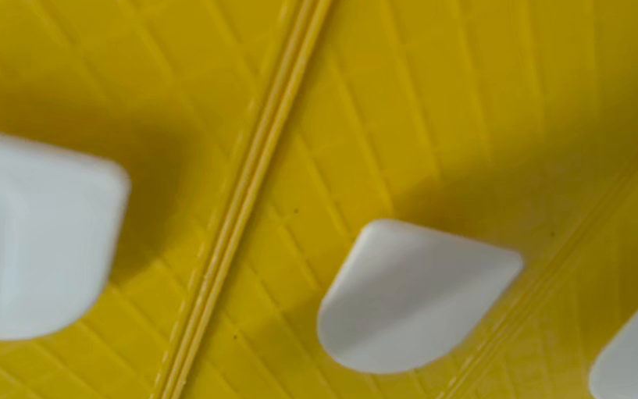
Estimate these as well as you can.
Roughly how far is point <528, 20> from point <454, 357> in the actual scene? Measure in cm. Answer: 7.7
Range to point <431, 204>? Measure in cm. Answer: 10.0
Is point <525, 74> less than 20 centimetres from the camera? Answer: yes
